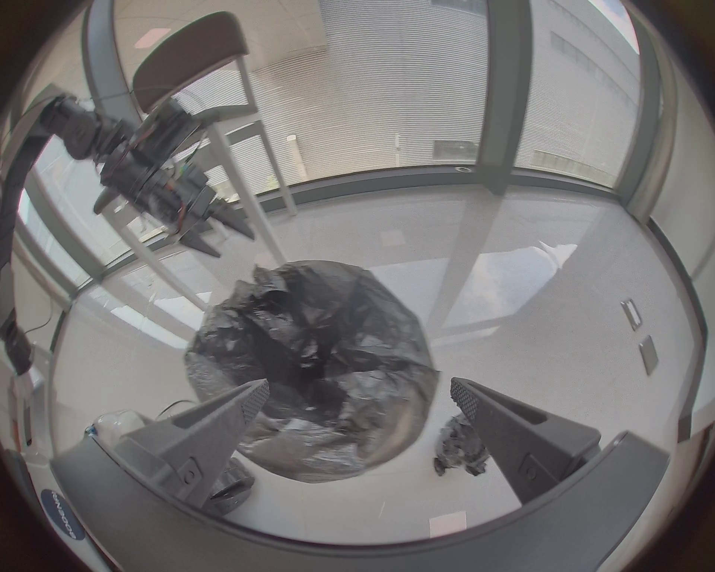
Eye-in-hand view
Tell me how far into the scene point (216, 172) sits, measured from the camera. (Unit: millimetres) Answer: 669 millimetres
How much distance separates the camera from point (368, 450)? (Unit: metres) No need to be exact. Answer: 0.12 metres
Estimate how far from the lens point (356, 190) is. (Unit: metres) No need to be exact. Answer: 0.74 metres
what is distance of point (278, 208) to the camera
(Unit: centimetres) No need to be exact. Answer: 77 centimetres
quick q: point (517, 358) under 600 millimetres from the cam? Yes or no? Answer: Yes
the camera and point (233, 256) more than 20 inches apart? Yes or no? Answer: Yes
